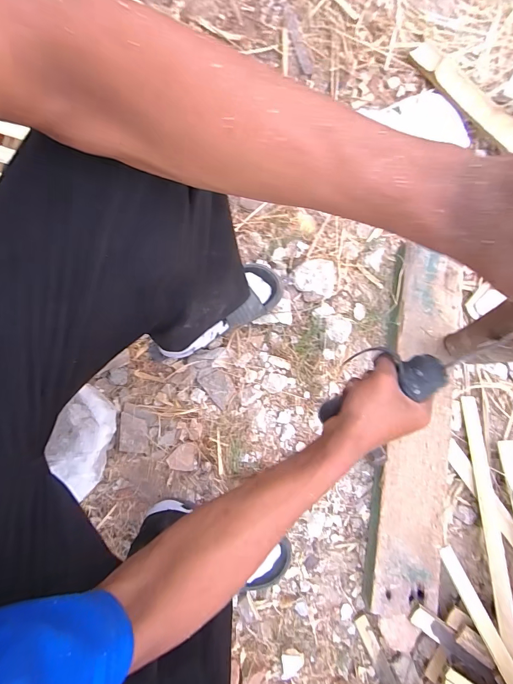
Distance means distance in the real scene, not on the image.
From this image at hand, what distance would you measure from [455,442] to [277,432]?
335 mm

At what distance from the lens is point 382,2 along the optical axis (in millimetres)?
830

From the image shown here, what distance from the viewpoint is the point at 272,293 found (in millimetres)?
639

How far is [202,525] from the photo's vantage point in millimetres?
291

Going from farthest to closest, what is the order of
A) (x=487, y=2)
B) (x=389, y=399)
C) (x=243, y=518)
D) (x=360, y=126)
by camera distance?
(x=487, y=2)
(x=389, y=399)
(x=243, y=518)
(x=360, y=126)

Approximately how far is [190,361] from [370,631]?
583mm

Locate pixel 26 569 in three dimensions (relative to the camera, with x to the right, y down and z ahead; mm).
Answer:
(-186, 183, 273)

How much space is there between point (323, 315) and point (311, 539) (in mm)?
416

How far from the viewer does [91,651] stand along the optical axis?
0.675 ft

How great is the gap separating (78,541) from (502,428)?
0.70m

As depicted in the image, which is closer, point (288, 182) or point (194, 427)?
point (288, 182)

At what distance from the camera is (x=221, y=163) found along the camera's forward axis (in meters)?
0.18

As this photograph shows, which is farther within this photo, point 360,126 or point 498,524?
point 498,524

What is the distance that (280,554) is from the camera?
0.57 metres

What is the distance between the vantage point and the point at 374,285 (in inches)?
26.97

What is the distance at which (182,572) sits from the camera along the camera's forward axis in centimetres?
26.0

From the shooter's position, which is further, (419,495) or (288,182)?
(419,495)

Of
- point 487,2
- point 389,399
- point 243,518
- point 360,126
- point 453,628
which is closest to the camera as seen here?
point 360,126

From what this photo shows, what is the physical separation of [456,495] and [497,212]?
2.073ft

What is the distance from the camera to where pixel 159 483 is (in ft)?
2.17

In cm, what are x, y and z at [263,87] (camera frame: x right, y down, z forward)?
(0.3, -12.4, 16.5)

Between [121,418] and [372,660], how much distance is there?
616mm

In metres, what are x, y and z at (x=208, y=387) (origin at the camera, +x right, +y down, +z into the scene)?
(-0.094, 0.089, 0.666)
